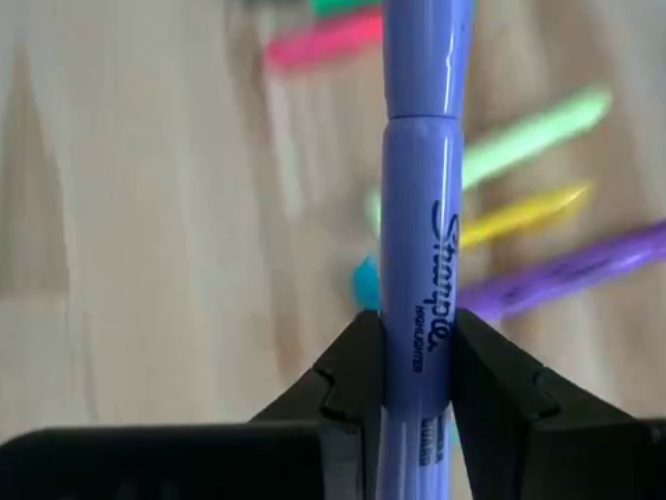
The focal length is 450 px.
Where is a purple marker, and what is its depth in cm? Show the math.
Position in the image: (421, 209)
Edges: (382, 249), (457, 250)
Apparent size = √((457 - 382)² + (250 - 249)²) = 75 px
Actual size ≈ 1.5 cm
Depth = focal length × actual size / apparent size = 450 × 1.5 / 75 = 9.0 cm
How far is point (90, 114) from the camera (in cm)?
19.7
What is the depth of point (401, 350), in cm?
9.4
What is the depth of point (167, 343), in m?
0.190
